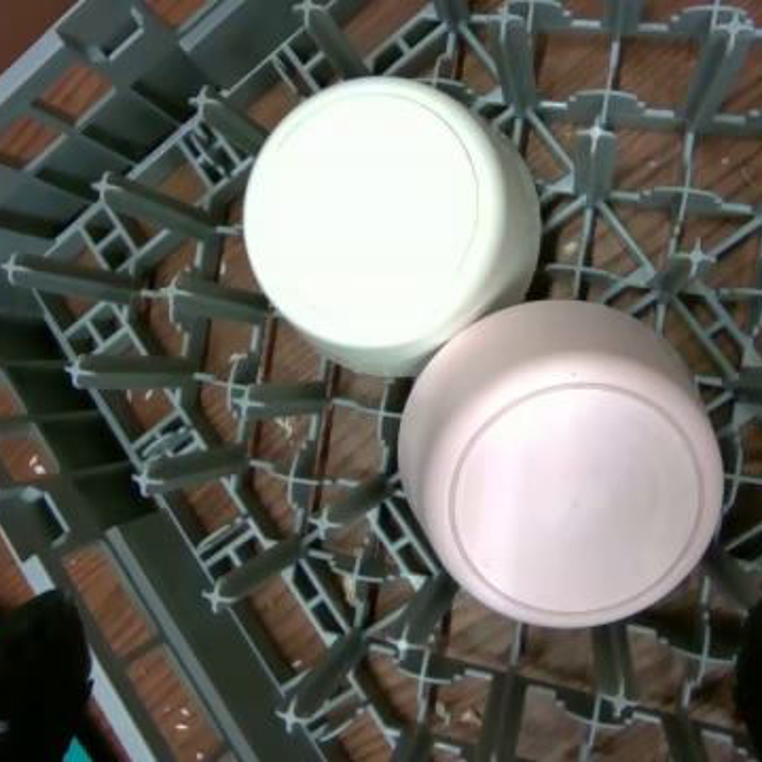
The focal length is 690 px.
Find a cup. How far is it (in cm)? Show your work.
Location: (559, 462)
Endpoints: (489, 316), (636, 610)
Size in the image = √((636 - 489)² + (610 - 316)²) = 329 px
Physical size ≈ 10.9 cm
Depth = focal length · physical size / size in the image = 690 · 10.9 / 329 = 22.9 cm
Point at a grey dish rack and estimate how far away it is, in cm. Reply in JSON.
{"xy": [58, 278], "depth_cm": 29.5}
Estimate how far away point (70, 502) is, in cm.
29.8
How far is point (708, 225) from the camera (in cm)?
29.8
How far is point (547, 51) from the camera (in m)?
0.320
